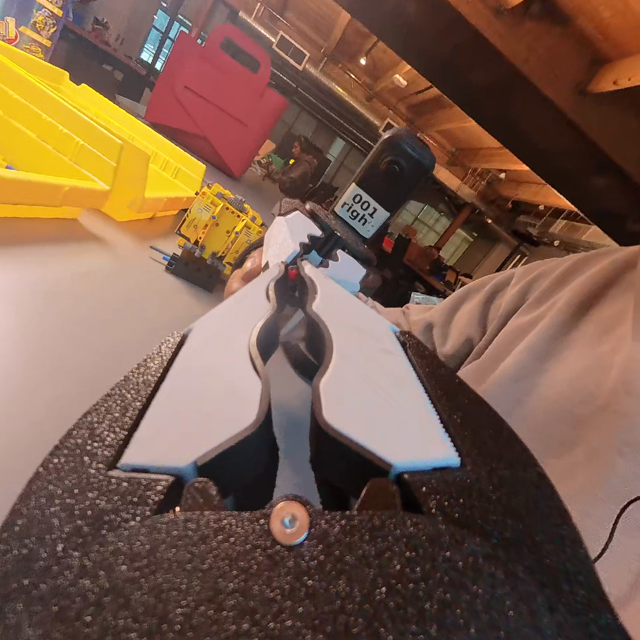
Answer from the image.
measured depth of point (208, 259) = 0.422m.
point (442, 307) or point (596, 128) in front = Point (442, 307).
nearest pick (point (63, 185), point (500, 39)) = Point (63, 185).
